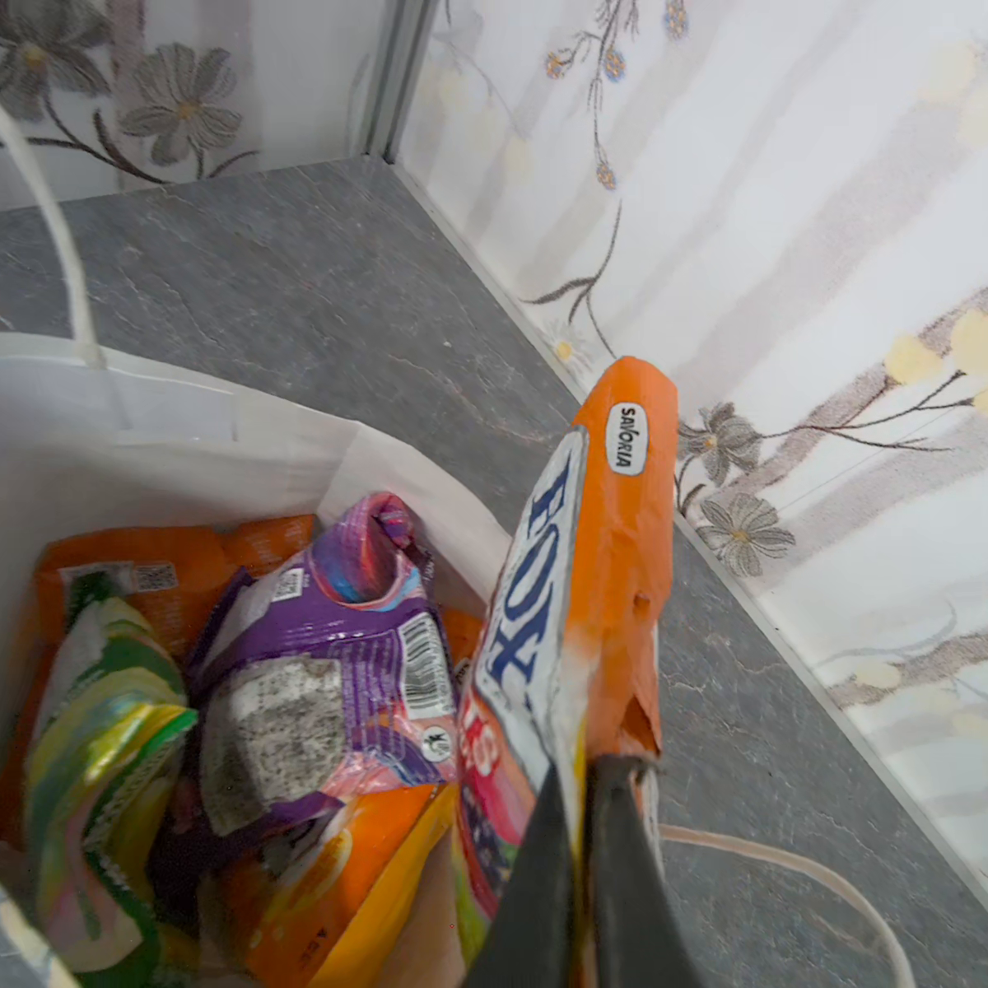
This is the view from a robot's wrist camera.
How big is the sideways gap from the hand to the purple packet at [351, 625], and which way (inches)? 3.6 inches to the left
From the camera, how far is the purple packet at [351, 625] (inches)? 8.7 inches
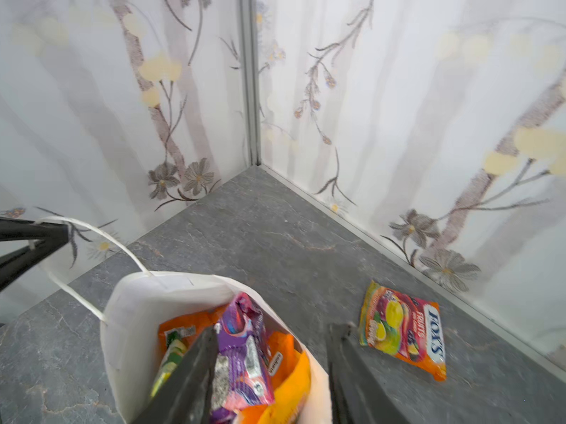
How big is the sideways gap from the hand to the paper bag at [127, 312], and which way (inches)? 6.1 inches to the left
From the camera, how far is the paper bag at [127, 312] (inches)? 10.3 inches
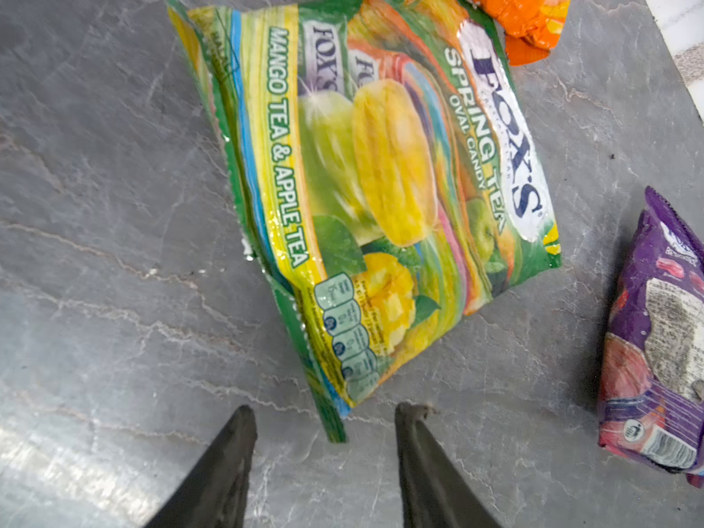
How big is the sideways gap from the hand to the purple packet at [667, 356], and which way (inches)? 7.9 inches to the right
From the camera, how far is the shiny green packet at [383, 192] (inches)? 3.9 inches
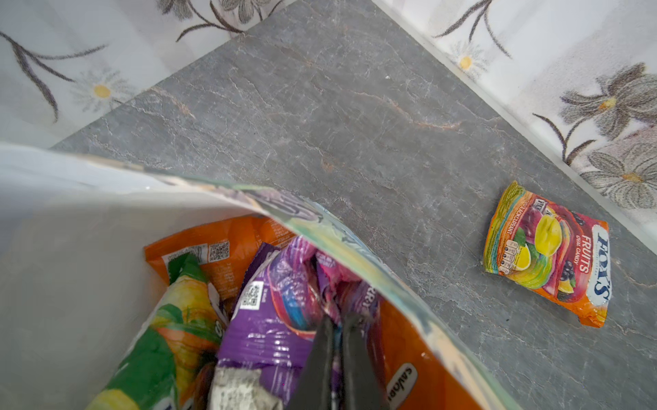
How big is the sideways gap from the hand to the purple pkt at [270, 337], and which way (inches)? 1.0 inches to the left
From the camera, how far is the purple pkt at [270, 337] (inches)? 3.7 inches
